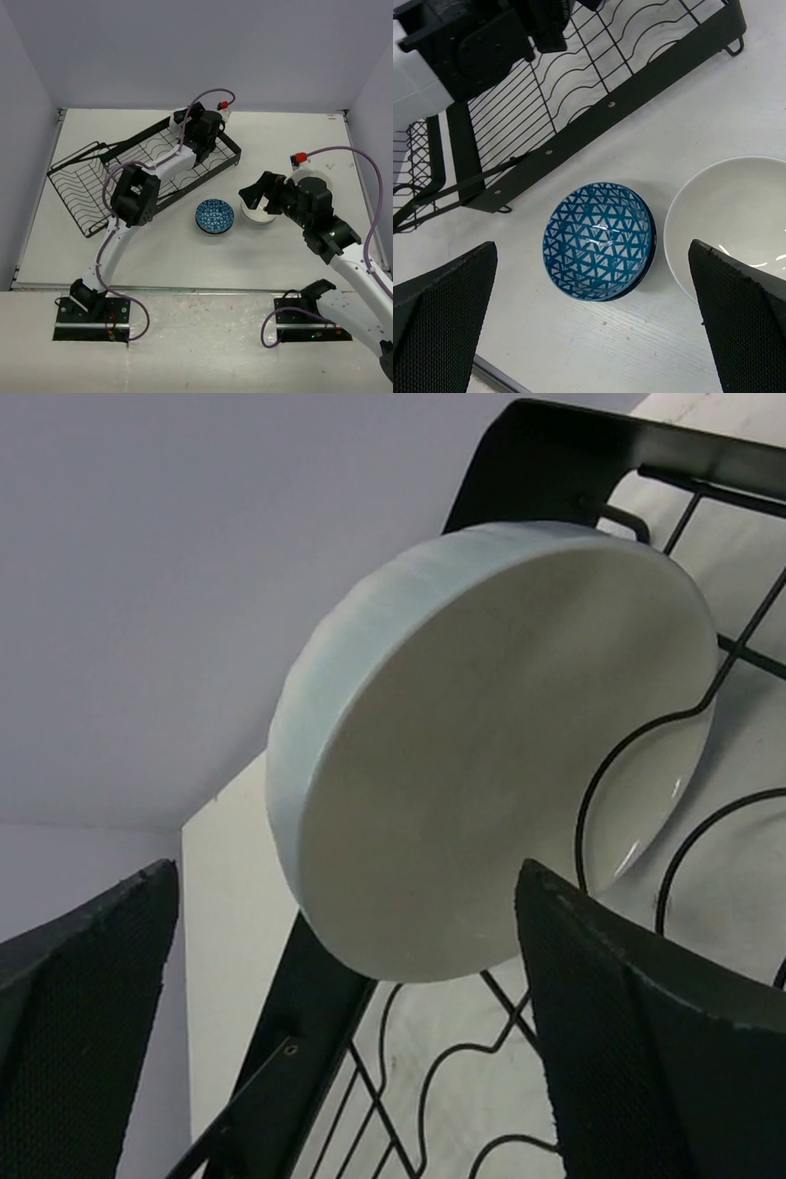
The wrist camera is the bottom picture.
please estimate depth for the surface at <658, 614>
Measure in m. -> Its depth is about 0.157 m.
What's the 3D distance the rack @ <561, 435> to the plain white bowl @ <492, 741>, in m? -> Close to 0.083 m.
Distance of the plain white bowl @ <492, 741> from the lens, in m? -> I'd say 0.166 m.
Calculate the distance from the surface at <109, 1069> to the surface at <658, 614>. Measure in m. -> approx 0.145 m
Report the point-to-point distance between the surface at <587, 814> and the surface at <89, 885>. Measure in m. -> Just about 0.539 m.
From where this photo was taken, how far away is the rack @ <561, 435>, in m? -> Somewhere near 0.176 m.
